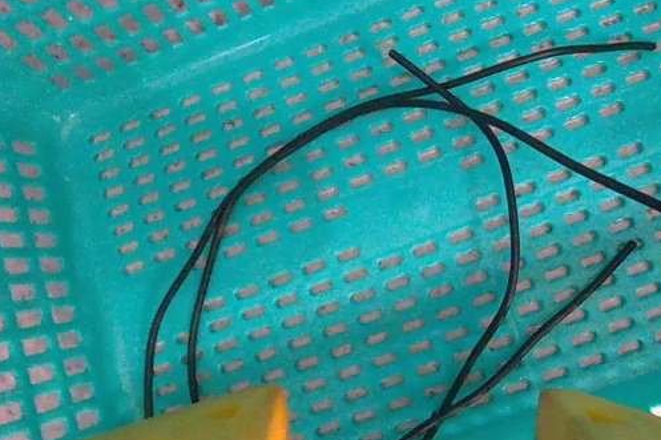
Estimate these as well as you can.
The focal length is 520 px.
<question>How far forward of the tool tip is the teal basket at (99, 81), along the tool axis?</question>
<answer>Around 6.2 inches to go.</answer>
